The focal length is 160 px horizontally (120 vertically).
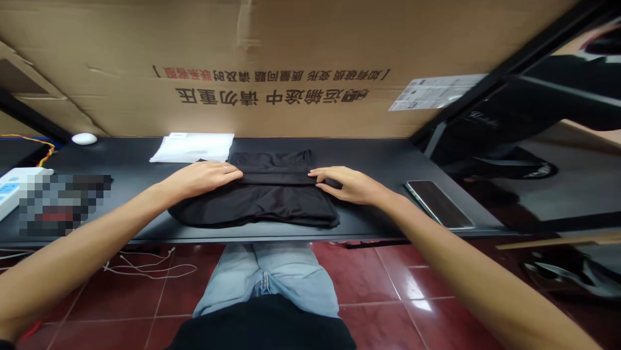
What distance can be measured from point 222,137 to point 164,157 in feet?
0.57

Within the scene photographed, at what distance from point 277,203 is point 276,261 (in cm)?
19.7

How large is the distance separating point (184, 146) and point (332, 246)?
43.93 inches

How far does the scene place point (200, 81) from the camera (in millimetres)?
279

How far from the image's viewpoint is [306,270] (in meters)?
0.38

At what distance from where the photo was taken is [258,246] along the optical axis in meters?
0.41

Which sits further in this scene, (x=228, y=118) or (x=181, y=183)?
(x=228, y=118)

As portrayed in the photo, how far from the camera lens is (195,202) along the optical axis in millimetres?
272

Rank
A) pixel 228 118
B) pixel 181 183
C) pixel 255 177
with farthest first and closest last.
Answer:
1. pixel 228 118
2. pixel 255 177
3. pixel 181 183

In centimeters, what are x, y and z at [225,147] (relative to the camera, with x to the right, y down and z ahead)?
(-23.4, -10.2, 39.7)

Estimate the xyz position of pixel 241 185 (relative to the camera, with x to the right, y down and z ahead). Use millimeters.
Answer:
(-151, 31, 329)

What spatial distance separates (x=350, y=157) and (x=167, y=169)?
0.61m

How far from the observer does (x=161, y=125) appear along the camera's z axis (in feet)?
1.22

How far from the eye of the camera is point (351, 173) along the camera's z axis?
1.159ft

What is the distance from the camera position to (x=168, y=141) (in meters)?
0.36

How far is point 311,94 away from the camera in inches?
15.78

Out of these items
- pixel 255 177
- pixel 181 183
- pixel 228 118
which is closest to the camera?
pixel 181 183

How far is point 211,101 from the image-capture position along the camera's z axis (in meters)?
0.32

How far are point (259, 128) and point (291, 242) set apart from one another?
43.9 centimetres

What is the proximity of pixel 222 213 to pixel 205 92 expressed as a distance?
35.6cm

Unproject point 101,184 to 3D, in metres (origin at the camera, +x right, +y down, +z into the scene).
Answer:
(-0.504, 0.034, 0.260)
